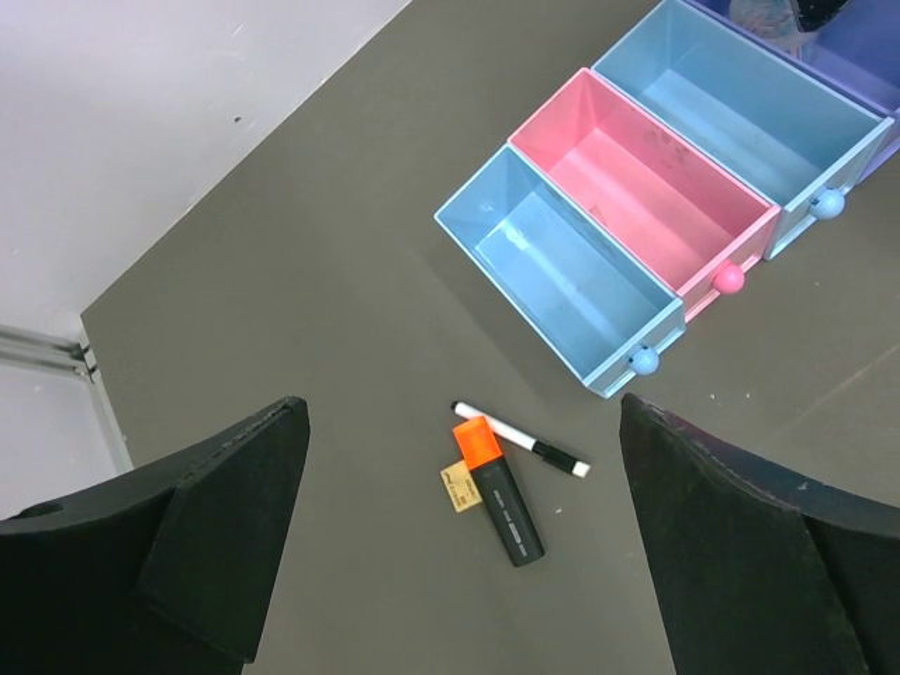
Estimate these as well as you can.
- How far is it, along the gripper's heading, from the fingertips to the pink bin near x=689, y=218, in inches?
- 9.5 inches
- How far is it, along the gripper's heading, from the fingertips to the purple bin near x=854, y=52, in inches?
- 12.4 inches
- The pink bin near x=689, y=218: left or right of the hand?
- right
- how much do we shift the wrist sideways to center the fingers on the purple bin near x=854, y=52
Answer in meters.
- right 0.271 meters
